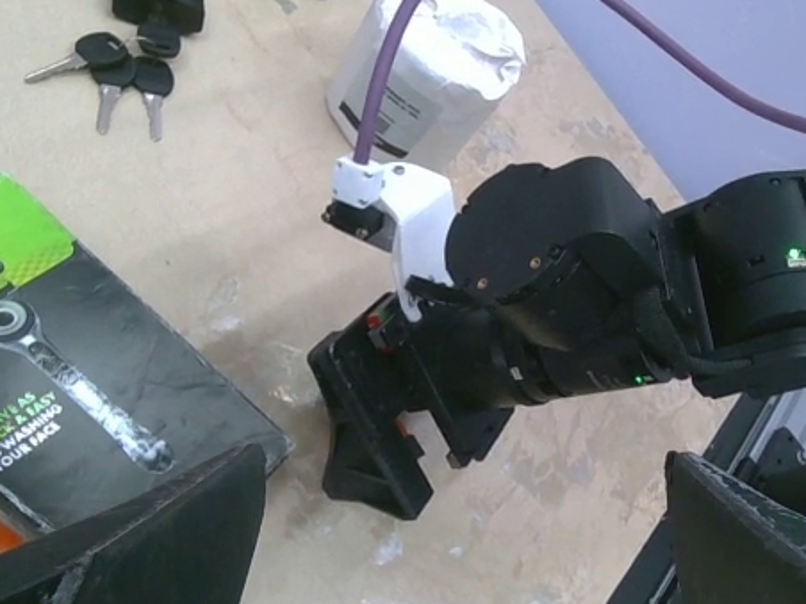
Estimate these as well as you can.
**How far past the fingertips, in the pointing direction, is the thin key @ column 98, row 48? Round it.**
Roughly 35 cm ahead of the tips.

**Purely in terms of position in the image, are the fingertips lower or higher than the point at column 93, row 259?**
In the image, the fingertips appear lower than the point at column 93, row 259.

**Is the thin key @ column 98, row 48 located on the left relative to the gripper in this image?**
Yes.

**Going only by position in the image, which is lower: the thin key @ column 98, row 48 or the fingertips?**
The fingertips are lower in the image.

